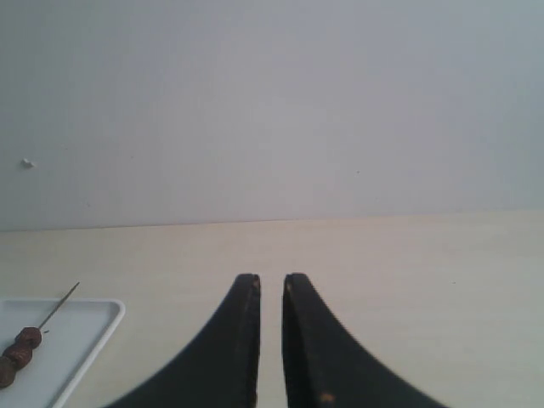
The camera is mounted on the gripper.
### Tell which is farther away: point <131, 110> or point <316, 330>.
point <131, 110>

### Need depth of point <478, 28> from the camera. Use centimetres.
56.5

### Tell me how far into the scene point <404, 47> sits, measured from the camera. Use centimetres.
58.3

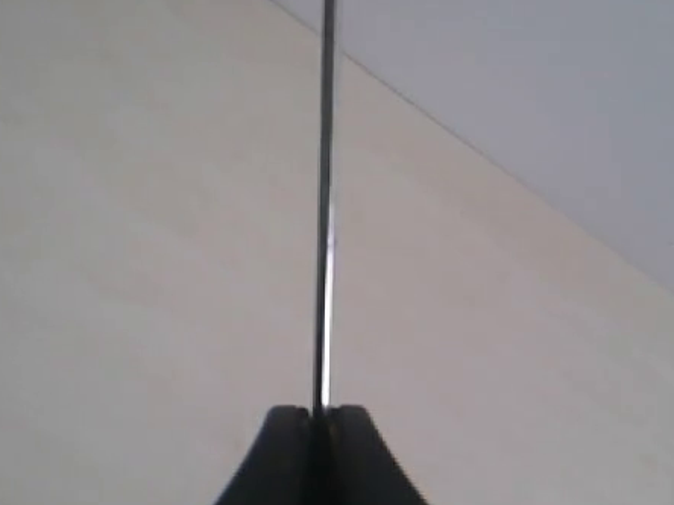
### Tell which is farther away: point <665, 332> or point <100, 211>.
point <665, 332>

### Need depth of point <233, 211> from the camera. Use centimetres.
38.7

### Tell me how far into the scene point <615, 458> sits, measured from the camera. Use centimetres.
43.0

